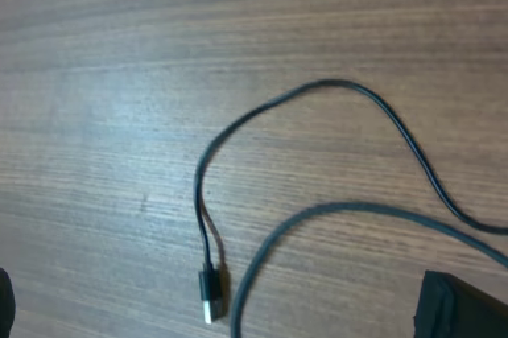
I need to move sideways to line up with the small plug at pixel column 209, row 275, and the move is 0.008 m left.
The remaining forward travel before the fingers are even with the small plug at pixel column 209, row 275 is 0.122 m.
